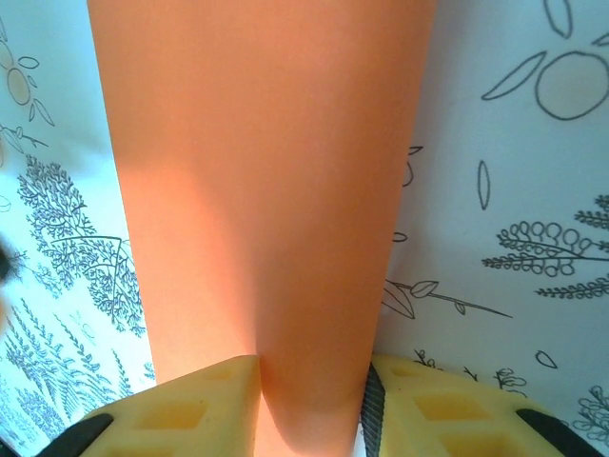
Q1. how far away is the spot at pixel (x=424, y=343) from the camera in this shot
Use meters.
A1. Roughly 0.082 m from the viewpoint.

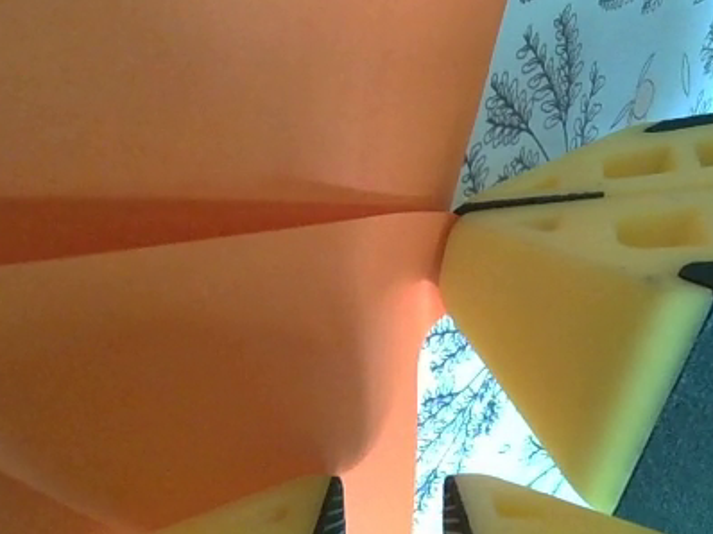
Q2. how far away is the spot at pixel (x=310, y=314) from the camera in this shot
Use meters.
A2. Roughly 0.084 m from the viewpoint.

